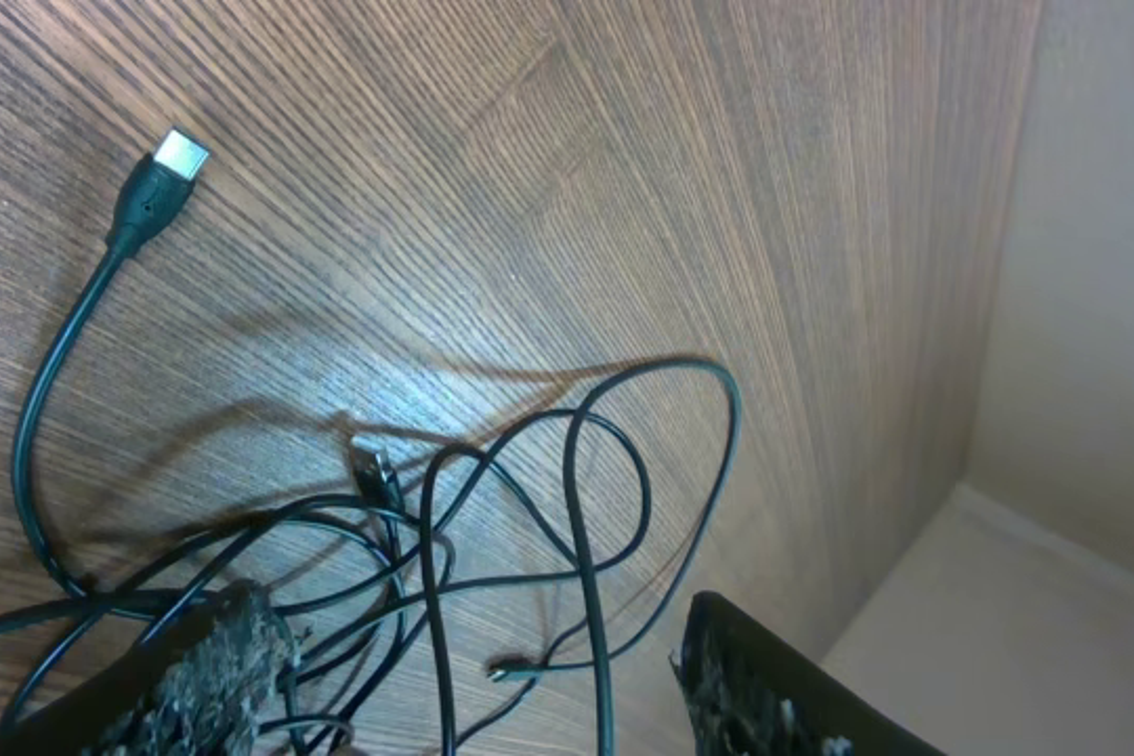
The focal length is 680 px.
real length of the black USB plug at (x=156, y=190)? 1.1 inches
